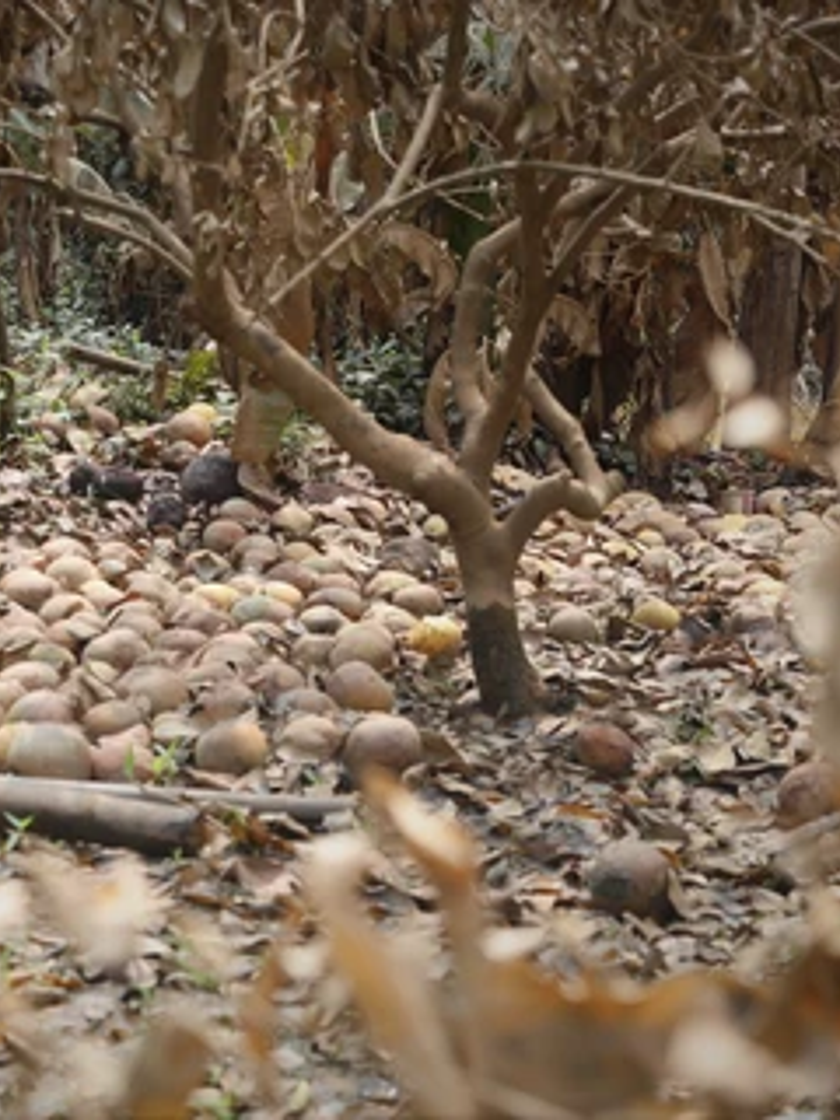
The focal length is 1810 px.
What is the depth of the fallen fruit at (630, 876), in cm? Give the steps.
Opposite edges: (584, 879), (673, 879)
Actual size ≈ 13.2 cm
Size in pixels = 673 - 584 = 89 px
Distance from the camera = focal length · actual size / size in pixels = 1810 · 13.2 / 89 = 268.4 cm
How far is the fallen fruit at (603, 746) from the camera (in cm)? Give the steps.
Opposite edges: (571, 748), (635, 748)
Actual size ≈ 11.5 cm
Size in pixels = 635 - 571 = 64 px
Distance from the camera = focal length · actual size / size in pixels = 1810 · 11.5 / 64 = 325.2 cm
